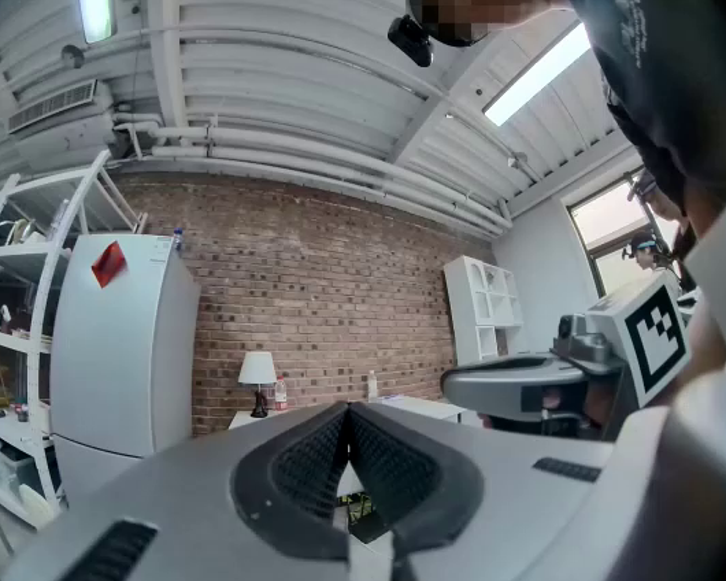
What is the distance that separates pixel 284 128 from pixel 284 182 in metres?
0.486

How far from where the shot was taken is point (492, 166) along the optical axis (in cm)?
199.9

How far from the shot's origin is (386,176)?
1.780 m

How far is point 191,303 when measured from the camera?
88.0 cm

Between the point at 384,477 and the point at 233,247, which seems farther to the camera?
the point at 233,247

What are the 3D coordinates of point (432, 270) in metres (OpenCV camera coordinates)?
(0.700, -0.203, 2.052)

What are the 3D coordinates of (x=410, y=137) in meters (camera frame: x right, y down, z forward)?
(0.437, -1.340, 1.588)

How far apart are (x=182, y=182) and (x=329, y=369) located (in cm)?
187.5

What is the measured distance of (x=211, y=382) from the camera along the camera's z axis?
3.133 ft

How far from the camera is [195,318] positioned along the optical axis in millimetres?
958

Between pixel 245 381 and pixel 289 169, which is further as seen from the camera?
pixel 289 169

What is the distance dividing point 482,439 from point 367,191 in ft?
6.435

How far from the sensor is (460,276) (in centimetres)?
186.1

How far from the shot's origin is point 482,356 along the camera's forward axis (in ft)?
5.252

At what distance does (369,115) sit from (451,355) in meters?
2.259

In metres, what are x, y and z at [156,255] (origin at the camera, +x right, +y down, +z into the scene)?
(-0.769, -0.146, 0.554)

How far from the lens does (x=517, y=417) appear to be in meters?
0.110

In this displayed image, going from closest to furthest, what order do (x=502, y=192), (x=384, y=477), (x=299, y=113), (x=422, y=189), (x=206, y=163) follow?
1. (x=384, y=477)
2. (x=206, y=163)
3. (x=299, y=113)
4. (x=422, y=189)
5. (x=502, y=192)

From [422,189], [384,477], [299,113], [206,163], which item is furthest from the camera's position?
[422,189]

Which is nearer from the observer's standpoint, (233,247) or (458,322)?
(233,247)

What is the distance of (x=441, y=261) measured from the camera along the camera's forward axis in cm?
217.8

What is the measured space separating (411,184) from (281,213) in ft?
4.153

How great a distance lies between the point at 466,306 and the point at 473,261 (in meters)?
0.468
